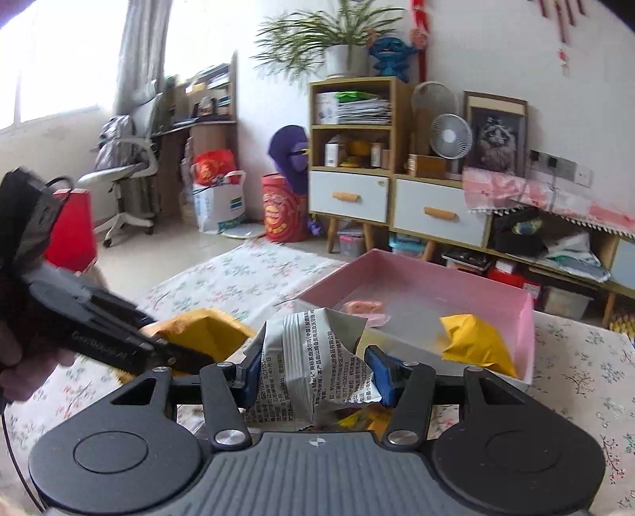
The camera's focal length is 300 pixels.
Q: Need to know the nearer one: the spot at pixel 370,143 or the spot at pixel 431,130.
A) the spot at pixel 431,130
B) the spot at pixel 370,143
A: A)
Q: Checking: how far is the spot at pixel 413,80 from my camera right now?
A) 81.4 inches
B) 41.7 inches
A: B)
Q: In this picture, how far from the camera is the spot at pixel 337,126?
A) 68.3 inches
B) 107.8 inches
C) 43.3 inches
A: C)
Q: i need the depth for the spot at pixel 136,168
A) 33.2 inches
B) 62.9 inches
C) 17.5 inches
D) 119.2 inches
A: B)
Q: distance from camera to the spot at pixel 322,160?
A) 27.8 inches
B) 49.4 inches
A: B)
Q: Determine whether the spot at pixel 387,178 is positioned at a distance of less than 20 inches from the camera.
A) Yes
B) No
A: B)
